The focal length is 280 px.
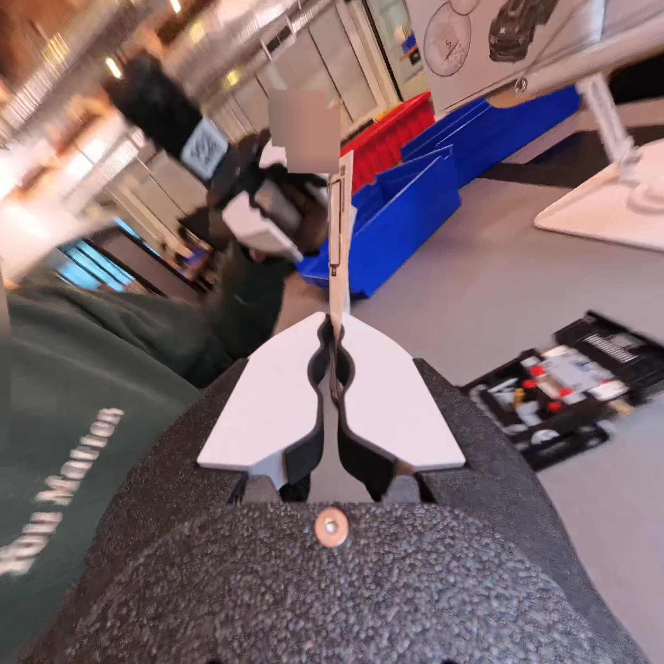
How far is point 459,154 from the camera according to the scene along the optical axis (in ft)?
1.77

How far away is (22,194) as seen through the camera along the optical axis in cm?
406.6

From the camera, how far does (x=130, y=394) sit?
0.30m

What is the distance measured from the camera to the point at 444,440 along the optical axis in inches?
2.71

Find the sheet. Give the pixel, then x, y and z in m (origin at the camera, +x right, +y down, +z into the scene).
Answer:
(339, 233), at (0.003, -0.039, 0.110)

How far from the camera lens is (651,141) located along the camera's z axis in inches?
13.83

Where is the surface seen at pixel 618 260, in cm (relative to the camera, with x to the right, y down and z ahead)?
(26.7, -6.7, 25.9)

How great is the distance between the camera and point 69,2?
9.069 ft

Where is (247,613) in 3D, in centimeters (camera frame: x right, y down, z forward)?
(-1.2, 4.1, 4.0)

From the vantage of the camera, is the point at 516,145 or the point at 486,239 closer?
the point at 486,239

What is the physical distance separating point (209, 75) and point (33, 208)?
3.31m

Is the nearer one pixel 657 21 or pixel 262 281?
pixel 657 21

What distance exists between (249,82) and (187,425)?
22.240 ft

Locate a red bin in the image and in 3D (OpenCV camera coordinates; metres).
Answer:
(388, 132), at (0.151, -0.534, 0.748)

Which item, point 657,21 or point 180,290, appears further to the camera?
point 180,290

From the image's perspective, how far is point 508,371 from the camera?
8.73 inches

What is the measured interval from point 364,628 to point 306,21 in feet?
22.56

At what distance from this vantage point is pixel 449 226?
19.45 inches

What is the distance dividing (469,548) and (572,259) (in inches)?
13.85
